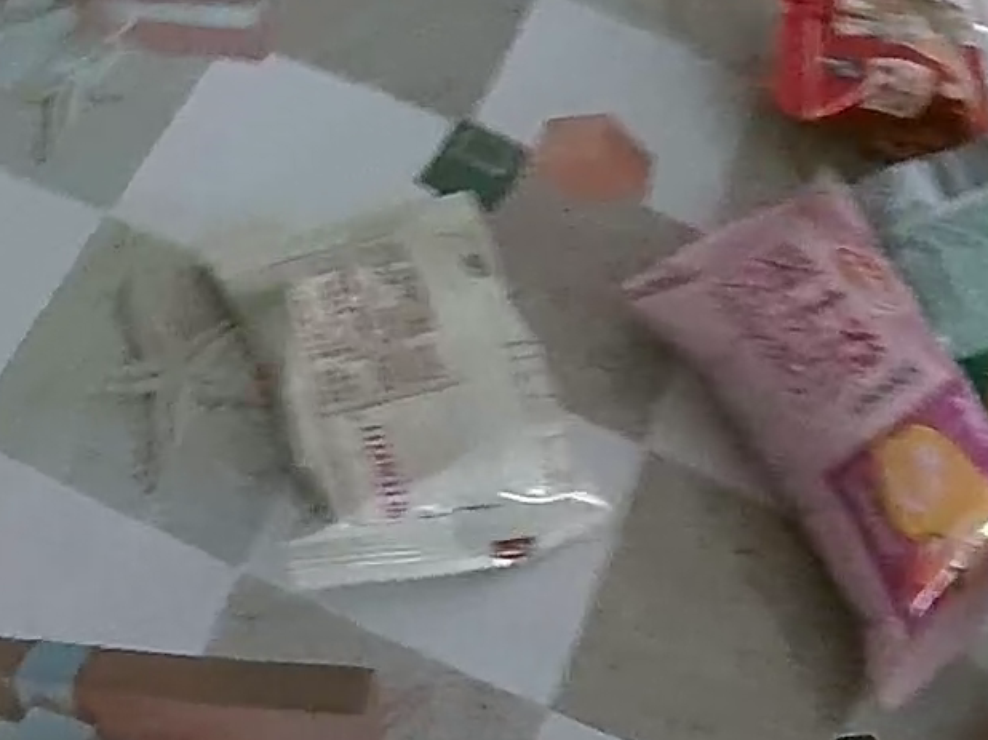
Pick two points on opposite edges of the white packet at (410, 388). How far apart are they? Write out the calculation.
Real span ≈ 5.3 cm
Opposite edges: (287, 422), (543, 353)
Span in pixels = √((543 − 287)² + (422 − 353)²) = 265 px
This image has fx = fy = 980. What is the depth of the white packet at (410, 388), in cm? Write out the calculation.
Depth = focal length × real span ÷ span in pixels = 980 × 5.3 ÷ 265 = 19.6 cm
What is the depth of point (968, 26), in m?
0.275
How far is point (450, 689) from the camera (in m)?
0.191
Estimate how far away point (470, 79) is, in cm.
24.4
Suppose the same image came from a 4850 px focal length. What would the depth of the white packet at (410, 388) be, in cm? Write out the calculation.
Depth = focal length × real span ÷ span in pixels = 4850 × 5.3 ÷ 265 = 97.0 cm
